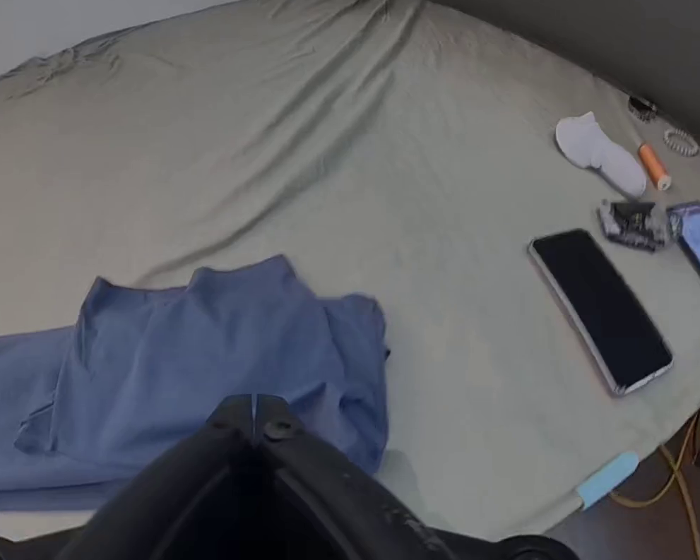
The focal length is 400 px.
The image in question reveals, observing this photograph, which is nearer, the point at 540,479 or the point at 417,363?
the point at 540,479

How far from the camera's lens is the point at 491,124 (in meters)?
0.479

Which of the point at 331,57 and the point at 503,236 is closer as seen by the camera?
the point at 503,236

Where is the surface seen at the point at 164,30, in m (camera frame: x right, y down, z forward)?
(-0.520, -0.732, 0.925)

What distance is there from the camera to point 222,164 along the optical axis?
44.2cm

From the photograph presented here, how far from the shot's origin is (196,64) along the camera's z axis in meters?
0.684

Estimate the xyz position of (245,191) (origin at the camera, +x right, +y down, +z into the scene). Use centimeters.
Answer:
(-10.9, -9.3, 40.6)

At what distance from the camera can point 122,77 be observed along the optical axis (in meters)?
0.689

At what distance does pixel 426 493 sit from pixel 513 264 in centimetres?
20.0

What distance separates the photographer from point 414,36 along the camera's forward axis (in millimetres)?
710

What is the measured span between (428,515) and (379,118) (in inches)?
17.65

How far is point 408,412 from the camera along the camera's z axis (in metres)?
0.260

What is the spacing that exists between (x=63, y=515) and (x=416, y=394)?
0.256 meters

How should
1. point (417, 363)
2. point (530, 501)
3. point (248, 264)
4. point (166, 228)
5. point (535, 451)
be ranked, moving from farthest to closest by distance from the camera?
point (166, 228) → point (248, 264) → point (417, 363) → point (535, 451) → point (530, 501)

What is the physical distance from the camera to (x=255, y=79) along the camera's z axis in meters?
0.604

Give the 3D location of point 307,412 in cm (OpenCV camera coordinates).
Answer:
(-2.2, 7.7, 22.6)

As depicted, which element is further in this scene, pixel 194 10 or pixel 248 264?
pixel 194 10

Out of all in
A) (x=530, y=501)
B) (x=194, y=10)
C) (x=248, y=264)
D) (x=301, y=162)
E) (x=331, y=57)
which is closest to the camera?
(x=530, y=501)

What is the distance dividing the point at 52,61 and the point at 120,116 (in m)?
0.743

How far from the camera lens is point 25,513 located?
19.1cm

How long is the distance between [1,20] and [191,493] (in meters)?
1.584

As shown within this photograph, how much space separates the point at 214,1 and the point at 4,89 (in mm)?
766

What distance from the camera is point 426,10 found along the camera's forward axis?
0.834 metres
